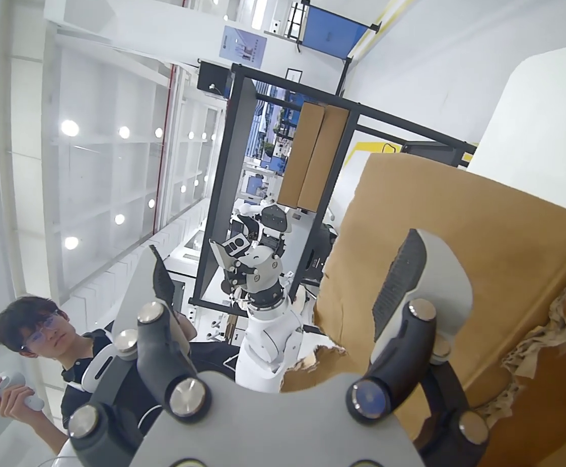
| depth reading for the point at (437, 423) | 7.0 cm. |
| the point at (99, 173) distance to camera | 416.9 cm. |
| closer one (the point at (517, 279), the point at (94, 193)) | The point at (517, 279). |
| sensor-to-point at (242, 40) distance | 284.4 cm. |
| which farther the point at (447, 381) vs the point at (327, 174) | The point at (327, 174). |
